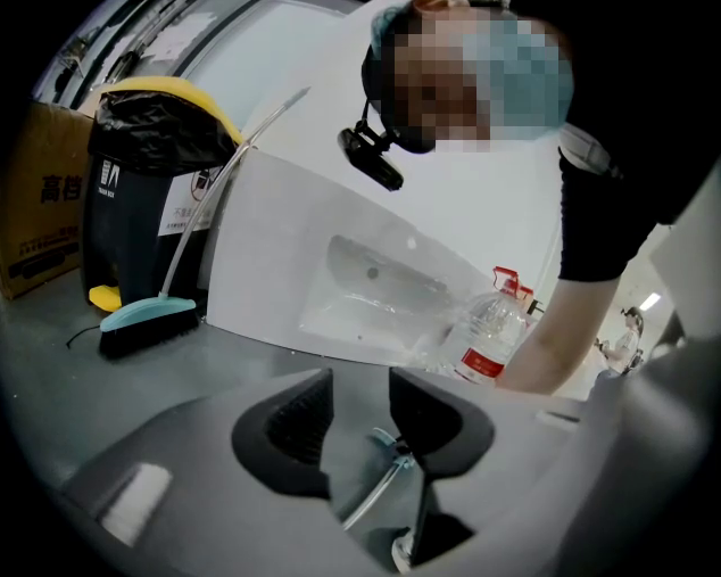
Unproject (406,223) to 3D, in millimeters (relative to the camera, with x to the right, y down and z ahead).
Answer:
(131, -185, 461)

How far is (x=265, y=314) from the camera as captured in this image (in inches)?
18.20

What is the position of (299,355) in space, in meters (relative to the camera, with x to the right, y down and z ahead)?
(-0.194, 0.214, 0.511)

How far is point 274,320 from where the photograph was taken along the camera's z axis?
0.47 m

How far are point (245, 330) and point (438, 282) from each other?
0.65m

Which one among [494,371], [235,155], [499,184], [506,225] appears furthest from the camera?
[506,225]

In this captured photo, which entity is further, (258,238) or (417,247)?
(417,247)

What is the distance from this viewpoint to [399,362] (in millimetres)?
662

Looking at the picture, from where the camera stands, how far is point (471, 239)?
2.606 ft

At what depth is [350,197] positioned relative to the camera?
40.1 cm

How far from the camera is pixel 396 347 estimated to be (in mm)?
640

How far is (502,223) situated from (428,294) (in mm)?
780

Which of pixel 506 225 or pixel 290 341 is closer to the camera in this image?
pixel 290 341

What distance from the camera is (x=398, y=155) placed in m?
0.57

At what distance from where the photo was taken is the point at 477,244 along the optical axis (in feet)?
2.67

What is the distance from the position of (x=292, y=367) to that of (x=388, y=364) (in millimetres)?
371

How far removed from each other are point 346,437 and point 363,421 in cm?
7.1

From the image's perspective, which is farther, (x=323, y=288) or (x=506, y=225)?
(x=506, y=225)

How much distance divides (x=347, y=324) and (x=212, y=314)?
1.394 feet

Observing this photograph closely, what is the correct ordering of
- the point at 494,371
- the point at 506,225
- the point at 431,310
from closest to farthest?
the point at 494,371 → the point at 431,310 → the point at 506,225

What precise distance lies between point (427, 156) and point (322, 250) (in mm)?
617

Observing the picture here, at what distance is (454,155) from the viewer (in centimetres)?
61.6

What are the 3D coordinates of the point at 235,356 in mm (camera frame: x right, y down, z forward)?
(-335, 183, 387)
